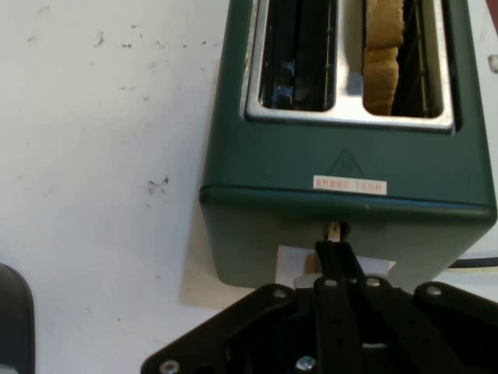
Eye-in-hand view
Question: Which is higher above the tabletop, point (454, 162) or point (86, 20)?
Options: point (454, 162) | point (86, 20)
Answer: point (454, 162)

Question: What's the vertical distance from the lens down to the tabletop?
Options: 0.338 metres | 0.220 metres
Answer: 0.338 metres

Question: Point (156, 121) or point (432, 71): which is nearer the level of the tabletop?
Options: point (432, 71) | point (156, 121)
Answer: point (156, 121)

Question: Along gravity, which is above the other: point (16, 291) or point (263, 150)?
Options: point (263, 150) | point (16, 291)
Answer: point (263, 150)

